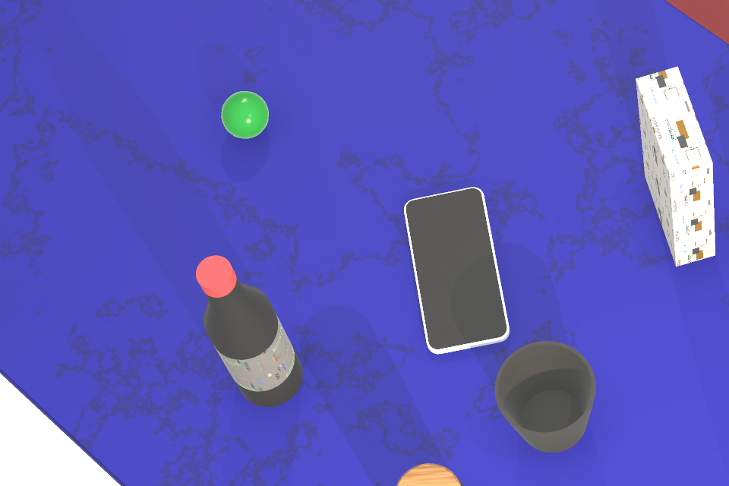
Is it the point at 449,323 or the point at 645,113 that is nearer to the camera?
the point at 645,113

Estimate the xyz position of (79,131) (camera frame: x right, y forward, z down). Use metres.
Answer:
(-0.277, 2.090, -0.108)

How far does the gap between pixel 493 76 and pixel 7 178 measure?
47.9cm

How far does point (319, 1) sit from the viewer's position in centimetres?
210.9

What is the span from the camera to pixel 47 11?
7.070ft

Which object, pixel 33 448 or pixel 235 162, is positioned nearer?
pixel 235 162

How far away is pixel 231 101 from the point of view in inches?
79.79

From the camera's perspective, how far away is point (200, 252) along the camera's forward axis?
201.3cm

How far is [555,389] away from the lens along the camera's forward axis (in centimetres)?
189.3

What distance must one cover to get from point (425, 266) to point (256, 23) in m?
0.323

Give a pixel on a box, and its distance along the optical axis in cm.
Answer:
(676, 165), 176.6 cm

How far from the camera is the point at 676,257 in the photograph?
6.274 ft

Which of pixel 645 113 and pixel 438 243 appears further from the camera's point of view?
pixel 438 243

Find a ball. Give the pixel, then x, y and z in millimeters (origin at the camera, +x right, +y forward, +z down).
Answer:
[244,115], at (-112, 2019, -120)

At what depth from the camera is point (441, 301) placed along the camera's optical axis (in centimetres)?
194.3

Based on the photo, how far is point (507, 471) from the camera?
1.873 m

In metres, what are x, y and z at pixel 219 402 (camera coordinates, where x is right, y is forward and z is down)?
(-0.131, 1.945, 0.145)

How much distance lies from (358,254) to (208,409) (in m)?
0.199

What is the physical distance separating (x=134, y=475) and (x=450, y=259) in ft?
1.135
